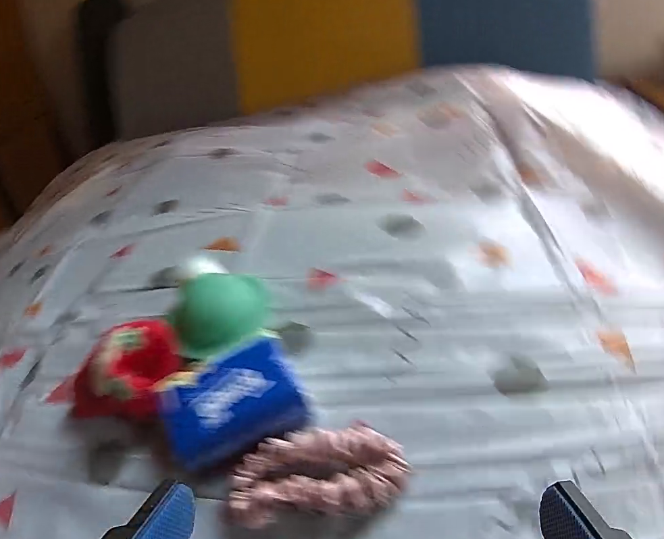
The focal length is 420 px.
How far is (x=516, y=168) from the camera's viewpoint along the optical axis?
0.378m

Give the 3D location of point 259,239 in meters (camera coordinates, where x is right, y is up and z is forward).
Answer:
(-0.062, 0.027, 0.353)

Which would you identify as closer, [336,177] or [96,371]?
[96,371]

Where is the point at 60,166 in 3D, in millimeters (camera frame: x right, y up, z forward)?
(-995, 437, 1272)

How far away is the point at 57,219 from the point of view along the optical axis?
1.744 feet

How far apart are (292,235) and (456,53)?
0.617 m

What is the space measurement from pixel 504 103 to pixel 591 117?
10.8cm

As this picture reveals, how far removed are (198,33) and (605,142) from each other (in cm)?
84.4

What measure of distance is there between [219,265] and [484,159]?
279 millimetres

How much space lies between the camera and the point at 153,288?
32.5 centimetres

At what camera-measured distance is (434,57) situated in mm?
738

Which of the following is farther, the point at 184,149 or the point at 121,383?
the point at 184,149

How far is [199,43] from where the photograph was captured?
2.692 feet

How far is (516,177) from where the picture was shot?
1.217 ft

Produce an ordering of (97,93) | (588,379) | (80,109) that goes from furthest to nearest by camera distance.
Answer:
(80,109) → (97,93) → (588,379)

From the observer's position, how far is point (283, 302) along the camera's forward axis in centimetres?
28.1

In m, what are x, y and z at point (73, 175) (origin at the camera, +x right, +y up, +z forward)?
(-0.546, 0.230, 0.752)

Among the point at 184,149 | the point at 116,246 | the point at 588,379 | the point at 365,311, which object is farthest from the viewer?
the point at 184,149

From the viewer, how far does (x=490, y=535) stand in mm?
140

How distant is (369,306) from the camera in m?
0.265

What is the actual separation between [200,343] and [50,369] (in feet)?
0.489

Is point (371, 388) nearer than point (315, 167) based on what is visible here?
Yes

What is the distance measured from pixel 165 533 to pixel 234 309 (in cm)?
17.3
